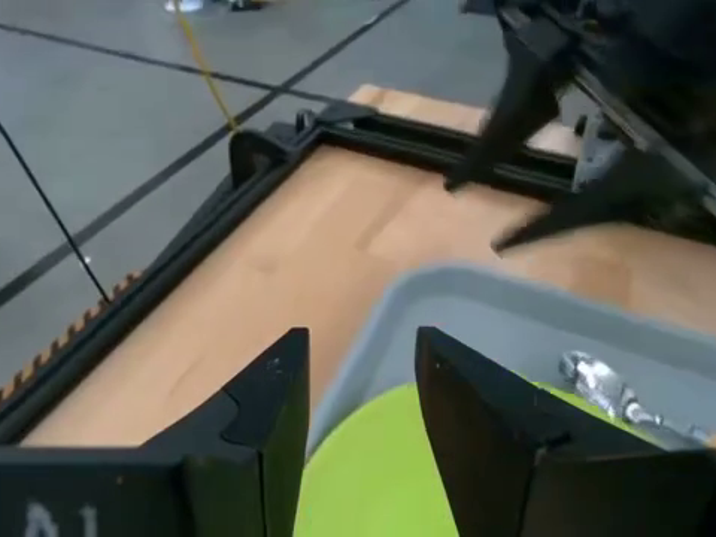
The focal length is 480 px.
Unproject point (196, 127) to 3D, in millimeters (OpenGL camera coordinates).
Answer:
(-815, 709, -2366)

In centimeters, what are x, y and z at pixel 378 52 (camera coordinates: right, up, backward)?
(12.3, 138.7, -313.2)

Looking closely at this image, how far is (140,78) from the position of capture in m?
2.75

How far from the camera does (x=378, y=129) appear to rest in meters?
0.60

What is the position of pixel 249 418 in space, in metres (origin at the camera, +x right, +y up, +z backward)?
(-0.015, -0.020, -0.065)

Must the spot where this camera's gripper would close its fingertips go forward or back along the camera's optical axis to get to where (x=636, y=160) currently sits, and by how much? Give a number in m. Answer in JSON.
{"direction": "forward", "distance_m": 0.100}

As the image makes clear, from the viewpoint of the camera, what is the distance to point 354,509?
0.880 ft

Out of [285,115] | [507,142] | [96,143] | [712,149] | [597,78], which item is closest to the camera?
[712,149]

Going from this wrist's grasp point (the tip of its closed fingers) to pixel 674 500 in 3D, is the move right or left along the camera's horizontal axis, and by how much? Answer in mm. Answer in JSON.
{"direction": "right", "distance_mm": 25}

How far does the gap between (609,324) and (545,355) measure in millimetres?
60

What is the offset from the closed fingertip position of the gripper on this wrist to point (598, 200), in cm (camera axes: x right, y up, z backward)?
(10.4, 5.0, -10.9)

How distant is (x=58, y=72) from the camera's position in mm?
2773

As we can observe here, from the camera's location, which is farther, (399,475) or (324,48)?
(324,48)

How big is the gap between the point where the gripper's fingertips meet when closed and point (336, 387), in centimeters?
22.4

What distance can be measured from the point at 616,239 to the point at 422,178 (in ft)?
0.65

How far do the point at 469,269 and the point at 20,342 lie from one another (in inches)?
58.44

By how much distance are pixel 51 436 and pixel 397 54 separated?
3.21 metres

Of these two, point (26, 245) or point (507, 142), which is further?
point (26, 245)

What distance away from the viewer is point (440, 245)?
0.46 m

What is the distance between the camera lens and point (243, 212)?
468mm

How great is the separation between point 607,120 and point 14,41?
405.4cm

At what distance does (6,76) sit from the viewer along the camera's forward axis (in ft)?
8.82

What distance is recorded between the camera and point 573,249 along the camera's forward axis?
18.43 inches

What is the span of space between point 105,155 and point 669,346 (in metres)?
2.33

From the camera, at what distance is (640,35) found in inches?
6.70

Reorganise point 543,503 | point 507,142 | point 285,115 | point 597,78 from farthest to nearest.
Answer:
point 285,115, point 507,142, point 597,78, point 543,503
